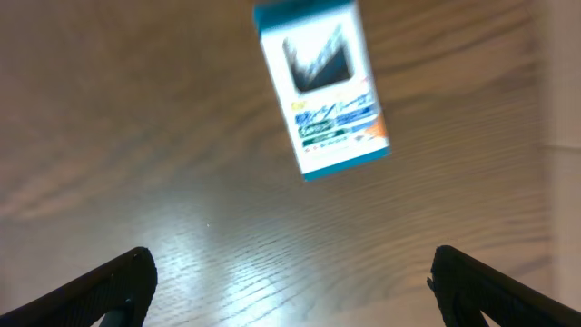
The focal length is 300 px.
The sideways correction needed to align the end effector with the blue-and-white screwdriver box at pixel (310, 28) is 1.6 centimetres to the right.
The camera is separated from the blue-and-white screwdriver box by 22.2 centimetres.
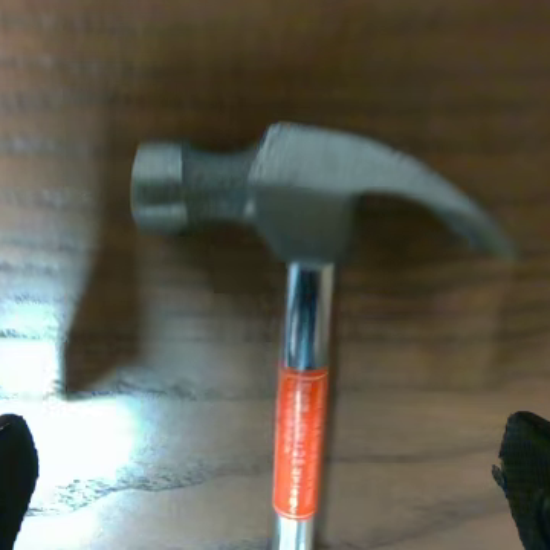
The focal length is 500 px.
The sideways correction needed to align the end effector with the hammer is 0.5 centimetres to the right.
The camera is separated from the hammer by 8.4 centimetres.
